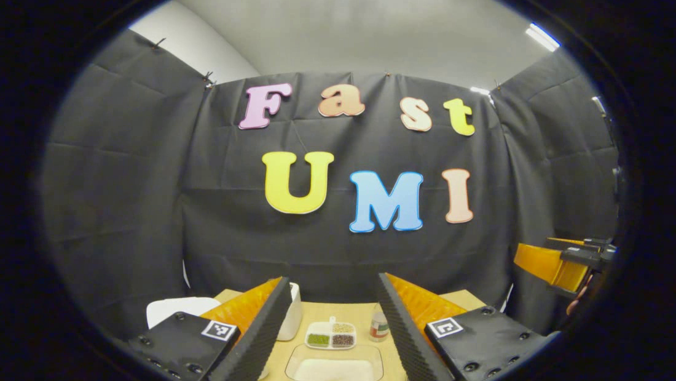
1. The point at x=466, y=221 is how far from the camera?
29 inches
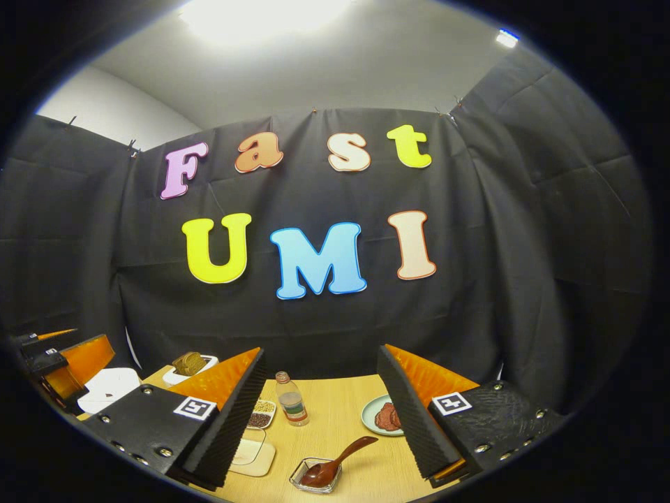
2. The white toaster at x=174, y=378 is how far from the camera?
17 inches
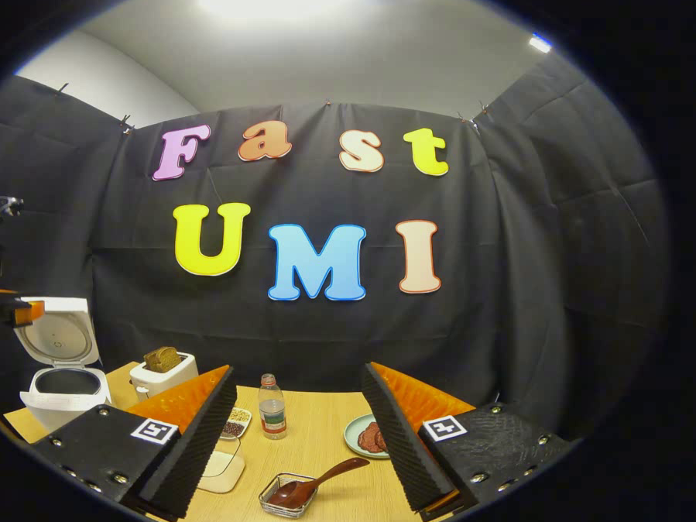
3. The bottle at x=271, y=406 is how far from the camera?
17 inches
